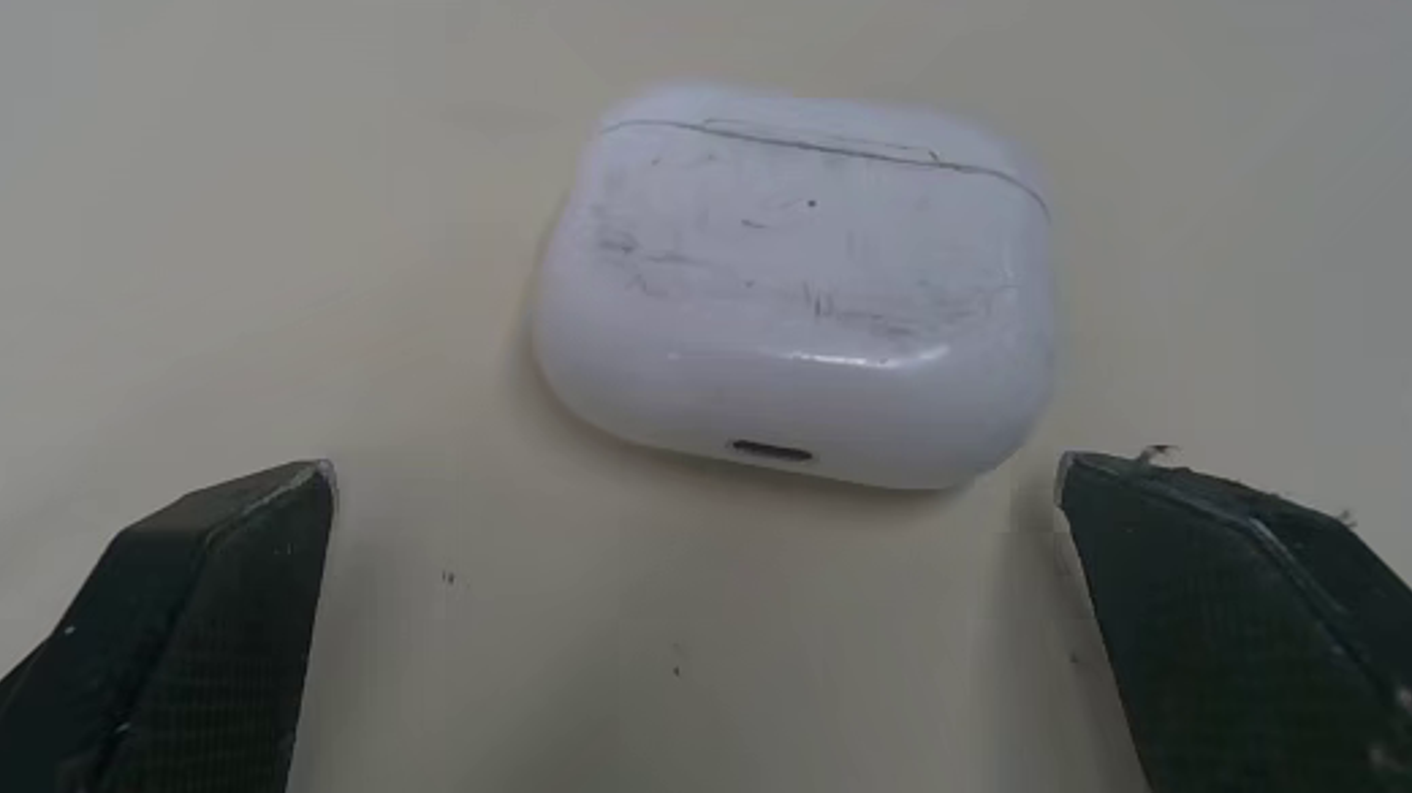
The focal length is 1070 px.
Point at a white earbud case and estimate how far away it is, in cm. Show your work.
Location: (796, 286)
Opposite edges: (544, 250), (1055, 321)
Size in the image = sqrt((1055 - 544)**2 + (321 - 250)**2) = 516 px
Physical size ~ 4.9 cm
Distance from the camera = focal length * physical size / size in the image = 1070 * 4.9 / 516 = 10.2 cm
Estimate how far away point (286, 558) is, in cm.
8.6
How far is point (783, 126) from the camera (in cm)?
11.2
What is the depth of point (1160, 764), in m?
0.082
